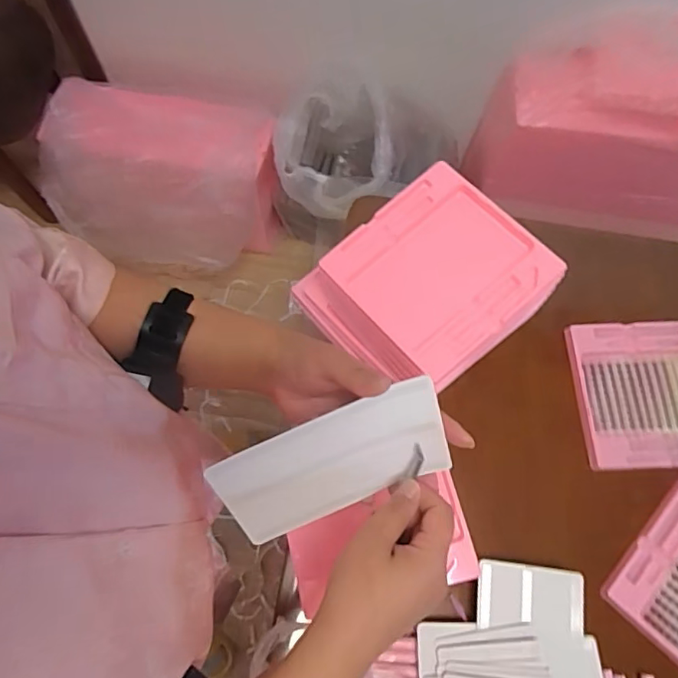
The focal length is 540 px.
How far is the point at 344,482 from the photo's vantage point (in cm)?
42.6

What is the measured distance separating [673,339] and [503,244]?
324mm

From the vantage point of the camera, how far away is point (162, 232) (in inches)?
51.06

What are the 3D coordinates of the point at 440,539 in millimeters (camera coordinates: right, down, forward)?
(72, 144, 389)

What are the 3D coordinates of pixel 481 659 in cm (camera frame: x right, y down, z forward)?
(15.0, 34.0, 57.9)

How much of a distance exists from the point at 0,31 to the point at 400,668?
1.830 metres

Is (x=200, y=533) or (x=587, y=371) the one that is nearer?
(x=200, y=533)

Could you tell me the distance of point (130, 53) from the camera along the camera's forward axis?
1.377 m

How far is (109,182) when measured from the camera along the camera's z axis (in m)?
1.236

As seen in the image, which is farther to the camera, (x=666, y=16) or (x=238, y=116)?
(x=238, y=116)

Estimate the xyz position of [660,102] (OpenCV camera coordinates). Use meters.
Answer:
(0.617, -0.456, 1.073)

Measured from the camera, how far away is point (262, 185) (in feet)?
4.855

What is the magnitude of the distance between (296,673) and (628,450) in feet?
1.726

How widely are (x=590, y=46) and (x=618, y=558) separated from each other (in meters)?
0.962

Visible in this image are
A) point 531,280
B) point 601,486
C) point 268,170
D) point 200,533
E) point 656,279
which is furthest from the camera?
point 268,170

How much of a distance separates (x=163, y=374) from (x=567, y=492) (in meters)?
0.529

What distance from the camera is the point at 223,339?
17.23 inches

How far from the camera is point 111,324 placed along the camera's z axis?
16.21 inches

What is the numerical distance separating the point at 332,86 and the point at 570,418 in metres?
0.986

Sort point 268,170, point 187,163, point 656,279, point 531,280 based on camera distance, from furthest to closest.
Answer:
1. point 268,170
2. point 187,163
3. point 656,279
4. point 531,280

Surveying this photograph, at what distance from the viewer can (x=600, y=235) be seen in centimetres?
80.3

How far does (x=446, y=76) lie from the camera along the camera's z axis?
4.056ft
